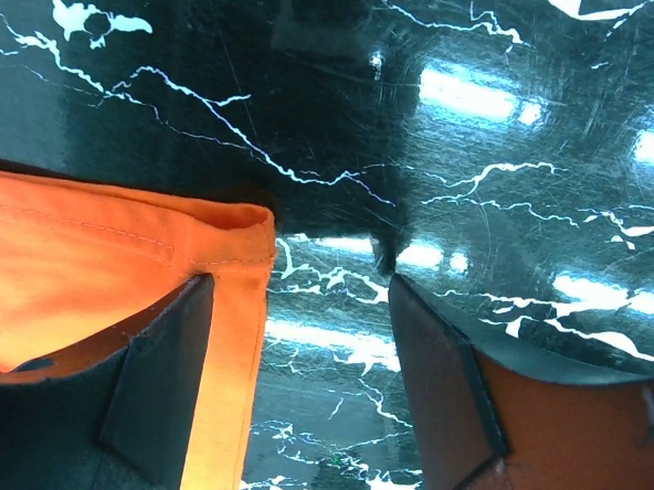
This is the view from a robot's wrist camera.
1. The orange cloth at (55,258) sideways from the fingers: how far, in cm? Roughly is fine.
9 to the left
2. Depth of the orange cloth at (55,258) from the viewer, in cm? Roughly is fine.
15
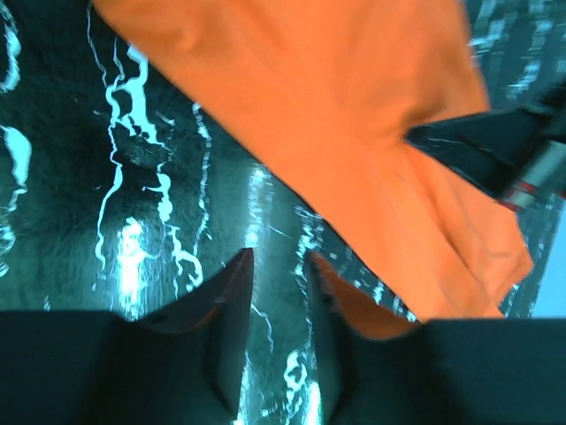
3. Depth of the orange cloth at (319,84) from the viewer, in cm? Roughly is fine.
23
